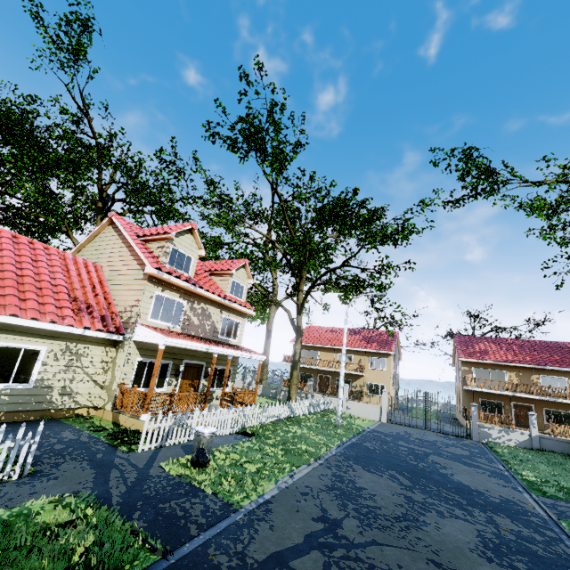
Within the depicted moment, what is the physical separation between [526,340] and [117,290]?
4090 centimetres

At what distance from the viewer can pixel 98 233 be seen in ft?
51.9

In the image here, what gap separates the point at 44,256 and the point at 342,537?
47.0 ft

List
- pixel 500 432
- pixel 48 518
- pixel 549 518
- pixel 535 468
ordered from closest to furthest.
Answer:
pixel 48 518, pixel 549 518, pixel 535 468, pixel 500 432

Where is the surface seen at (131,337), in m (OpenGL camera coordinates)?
(-6.51, -2.21, -12.08)

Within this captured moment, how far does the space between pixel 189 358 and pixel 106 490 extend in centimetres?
887

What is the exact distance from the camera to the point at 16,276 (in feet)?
33.4

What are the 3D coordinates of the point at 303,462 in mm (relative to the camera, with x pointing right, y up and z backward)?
(656, -6385, -10242)

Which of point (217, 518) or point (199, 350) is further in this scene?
point (199, 350)

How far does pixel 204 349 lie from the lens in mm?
13164

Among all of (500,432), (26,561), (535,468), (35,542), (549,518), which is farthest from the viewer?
(500,432)

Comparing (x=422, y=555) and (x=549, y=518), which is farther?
(x=549, y=518)

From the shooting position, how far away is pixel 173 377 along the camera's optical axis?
45.9 ft

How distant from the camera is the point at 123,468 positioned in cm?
730

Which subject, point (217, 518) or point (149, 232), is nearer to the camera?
point (217, 518)

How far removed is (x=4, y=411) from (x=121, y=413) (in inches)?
133

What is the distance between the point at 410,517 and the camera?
23.5 ft

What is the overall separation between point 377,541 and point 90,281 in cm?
1421

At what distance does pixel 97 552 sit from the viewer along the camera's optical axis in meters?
4.34

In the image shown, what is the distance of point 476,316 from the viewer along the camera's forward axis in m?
51.9

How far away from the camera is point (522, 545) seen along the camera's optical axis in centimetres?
655

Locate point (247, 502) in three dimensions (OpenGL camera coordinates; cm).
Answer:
(-90, -517, -677)

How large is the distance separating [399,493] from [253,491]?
452 cm
